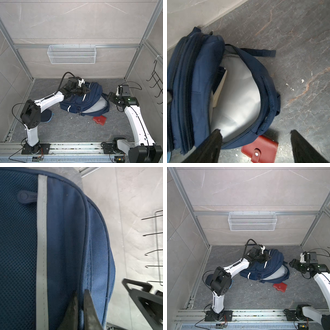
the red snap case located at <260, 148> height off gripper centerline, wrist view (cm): down: 19.8
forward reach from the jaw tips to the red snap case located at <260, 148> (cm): 9.7
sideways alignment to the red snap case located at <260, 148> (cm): right: 0.6
